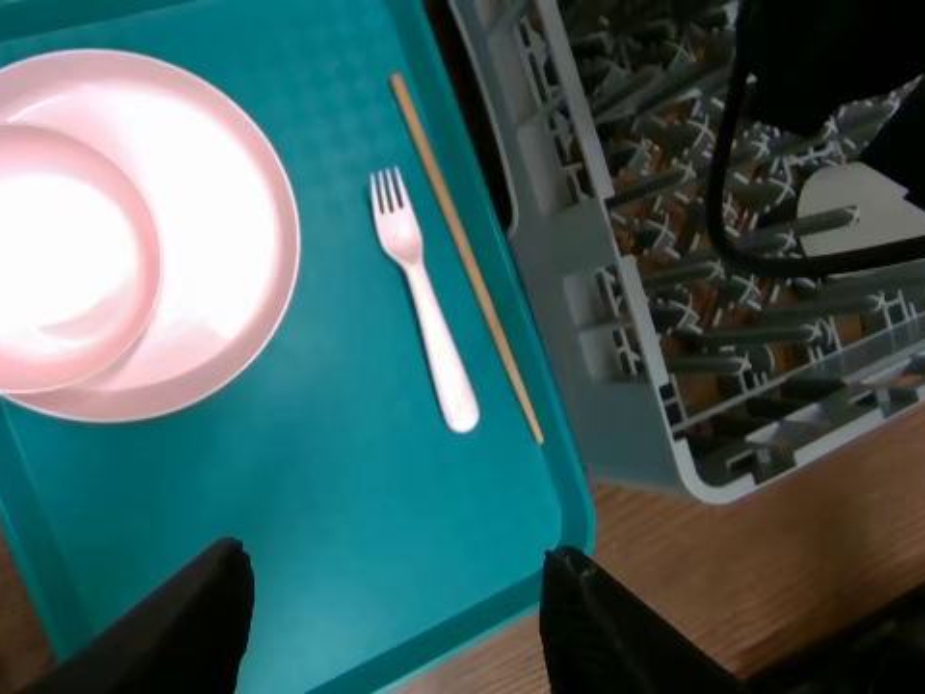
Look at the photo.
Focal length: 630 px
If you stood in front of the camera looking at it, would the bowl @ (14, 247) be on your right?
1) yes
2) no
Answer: 1) yes
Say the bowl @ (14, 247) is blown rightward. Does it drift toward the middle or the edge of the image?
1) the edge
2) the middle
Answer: 2) the middle
